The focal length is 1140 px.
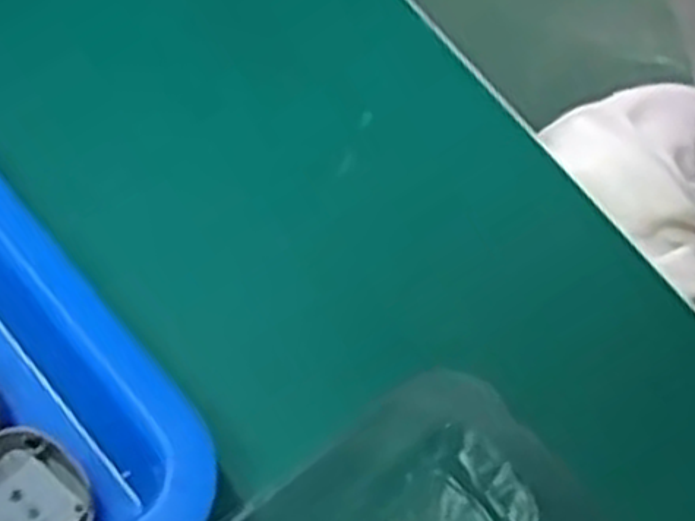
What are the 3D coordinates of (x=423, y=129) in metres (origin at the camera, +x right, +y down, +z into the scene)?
(0.020, -0.033, 0.295)

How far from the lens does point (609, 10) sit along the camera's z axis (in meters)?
1.377

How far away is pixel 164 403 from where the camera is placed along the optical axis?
229mm

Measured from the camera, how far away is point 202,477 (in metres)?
0.218

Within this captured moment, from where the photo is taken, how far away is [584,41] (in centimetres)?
137.7

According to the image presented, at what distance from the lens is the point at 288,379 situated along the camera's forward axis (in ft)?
0.850

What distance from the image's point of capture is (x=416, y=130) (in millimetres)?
294

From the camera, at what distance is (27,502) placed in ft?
0.753

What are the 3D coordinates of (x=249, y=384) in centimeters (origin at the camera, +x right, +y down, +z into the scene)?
(-2.2, 2.8, 25.9)

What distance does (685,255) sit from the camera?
36.1cm

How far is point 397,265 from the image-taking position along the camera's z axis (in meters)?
0.273
